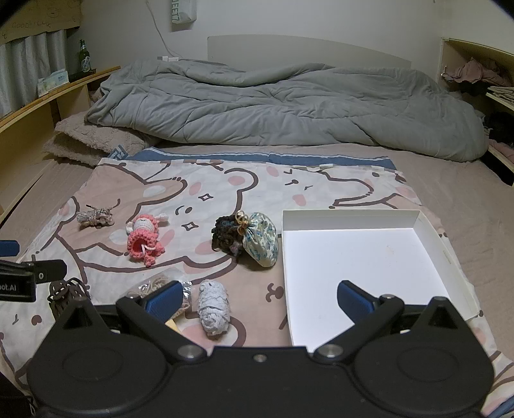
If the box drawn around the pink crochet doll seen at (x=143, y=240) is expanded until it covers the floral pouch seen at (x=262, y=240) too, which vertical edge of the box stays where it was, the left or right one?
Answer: left
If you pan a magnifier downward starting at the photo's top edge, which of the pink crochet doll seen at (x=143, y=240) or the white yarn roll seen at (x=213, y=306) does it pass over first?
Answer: the pink crochet doll
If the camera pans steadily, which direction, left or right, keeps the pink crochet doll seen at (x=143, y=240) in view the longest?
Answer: left
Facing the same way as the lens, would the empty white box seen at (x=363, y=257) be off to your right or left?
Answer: right
